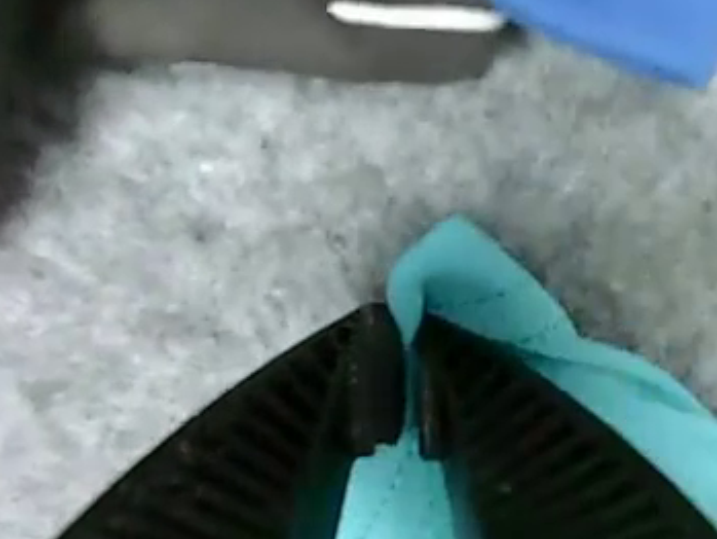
distance the spot at column 237, row 190 and the spot at column 467, row 435
Use millimeters.
=> 48 mm
How far is the spot at column 333, row 428 from me, looking through this camera (millimeters)?
=> 111 mm
Give me the range from the camera to the spot at column 288, row 332. Use millimeters.
=> 140 mm
what depth is the spot at column 29, row 441 at
Use millimeters.
=> 150 mm
What's the distance from my viewpoint to the spot at column 237, row 190 (millimeters)?
=> 130 mm
